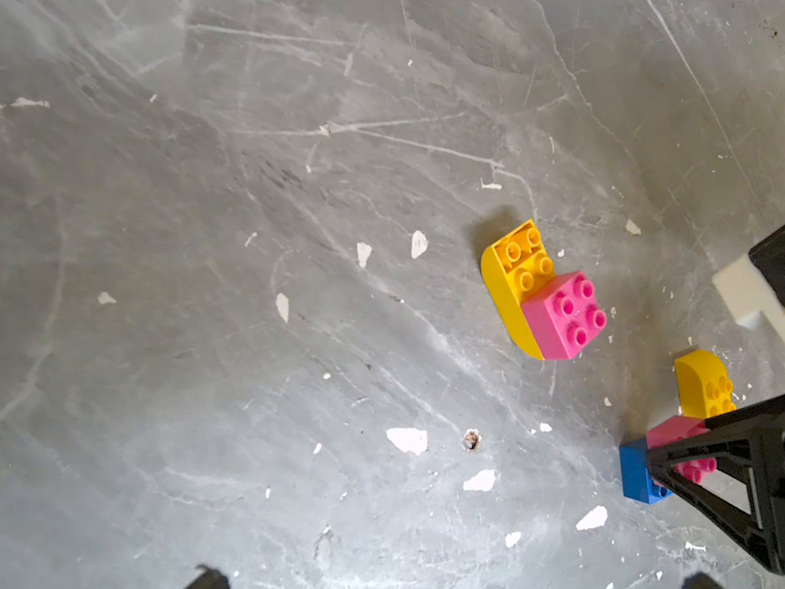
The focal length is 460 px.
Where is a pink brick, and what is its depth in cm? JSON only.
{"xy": [564, 315], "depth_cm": 22.1}
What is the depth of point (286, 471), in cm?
19.1
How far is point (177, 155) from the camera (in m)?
0.176
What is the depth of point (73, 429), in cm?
15.6
